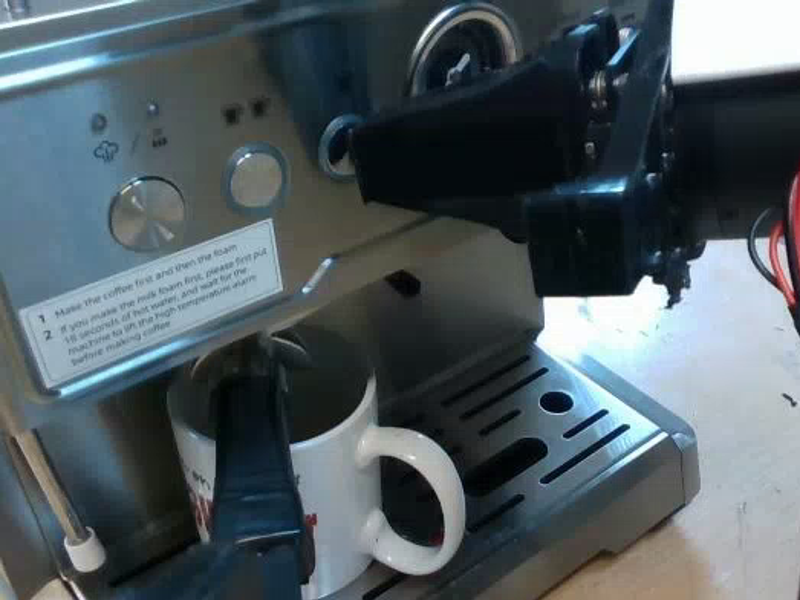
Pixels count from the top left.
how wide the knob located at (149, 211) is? Around 0.7 in.
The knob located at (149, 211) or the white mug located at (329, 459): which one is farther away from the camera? The white mug.
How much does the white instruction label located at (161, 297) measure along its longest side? Around 2.7 in.
